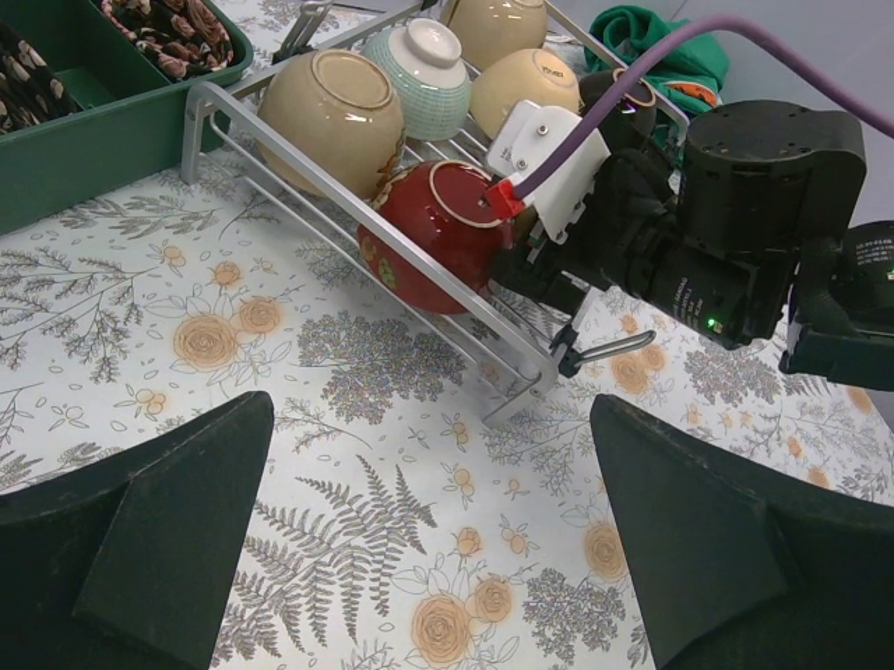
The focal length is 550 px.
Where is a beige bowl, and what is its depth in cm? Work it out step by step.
Location: (330, 103)
Opposite edges: (287, 67), (398, 157)
Apparent span = sqrt((398 - 287)^2 + (157 - 67)^2) = 143 px
Physical span ≈ 9.6 cm
Distance = focal length * physical span / apparent span = 550 * 9.6 / 143 = 36.9 cm
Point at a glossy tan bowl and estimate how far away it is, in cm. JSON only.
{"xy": [495, 28], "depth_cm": 53.7}
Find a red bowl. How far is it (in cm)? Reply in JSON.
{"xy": [429, 201], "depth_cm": 35.1}
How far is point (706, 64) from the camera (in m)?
0.668
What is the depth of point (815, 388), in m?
0.626
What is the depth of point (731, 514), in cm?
8.1
